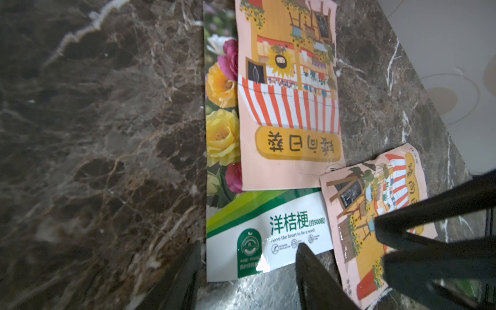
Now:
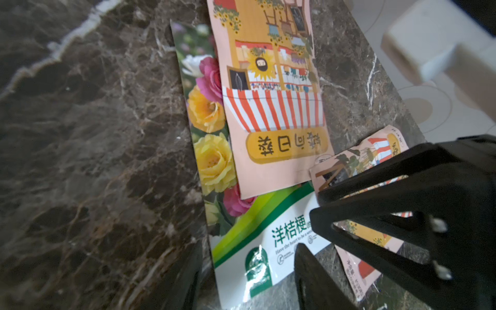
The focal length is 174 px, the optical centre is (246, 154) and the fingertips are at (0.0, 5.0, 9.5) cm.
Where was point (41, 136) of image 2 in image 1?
[85, 96]
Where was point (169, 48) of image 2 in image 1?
[194, 22]
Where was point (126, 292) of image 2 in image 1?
[155, 239]
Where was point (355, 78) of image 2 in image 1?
[375, 62]
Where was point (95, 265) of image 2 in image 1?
[130, 213]
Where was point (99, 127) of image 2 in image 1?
[133, 92]
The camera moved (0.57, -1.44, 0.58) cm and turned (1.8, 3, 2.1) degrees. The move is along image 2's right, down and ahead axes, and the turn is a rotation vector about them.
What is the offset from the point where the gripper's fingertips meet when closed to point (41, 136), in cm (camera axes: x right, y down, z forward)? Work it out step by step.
Match in image 1: (85, 96)
Lens distortion: small, but non-square pixels can throw off triangulation
Depth ~ 7.9 cm
Right of the camera = (x - centre x) * depth / focal length = (41 - 246) * 7.9 / 174 = -9.3 cm
Down from the camera = (y - centre y) * depth / focal length = (136 - 154) * 7.9 / 174 = -0.8 cm
From the fingertips = (right, down, depth) - fingertips = (-9.3, -0.8, 7.9) - (0.0, 5.0, 9.5) = (-9.3, -5.8, -1.6) cm
Between the fingers? no
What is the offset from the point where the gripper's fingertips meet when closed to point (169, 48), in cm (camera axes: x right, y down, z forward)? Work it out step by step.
Match in image 1: (194, 22)
Lens distortion: small, but non-square pixels can throw off triangulation
Depth ~ 11.5 cm
Right of the camera ~ -5.1 cm
Down from the camera ~ -6.6 cm
From the fingertips = (right, down, depth) - fingertips = (-5.1, -6.6, 11.5) - (0.0, 5.0, 9.5) = (-5.1, -11.6, 2.0) cm
Between the fingers? no
